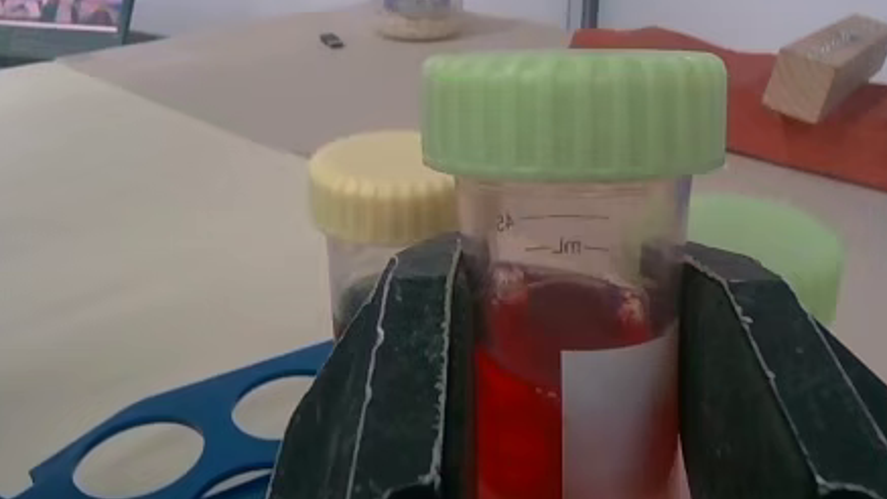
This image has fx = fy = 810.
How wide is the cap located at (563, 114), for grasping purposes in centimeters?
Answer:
About 1.2 cm, judging by the image.
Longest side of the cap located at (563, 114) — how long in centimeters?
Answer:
It's about 3.0 cm long.
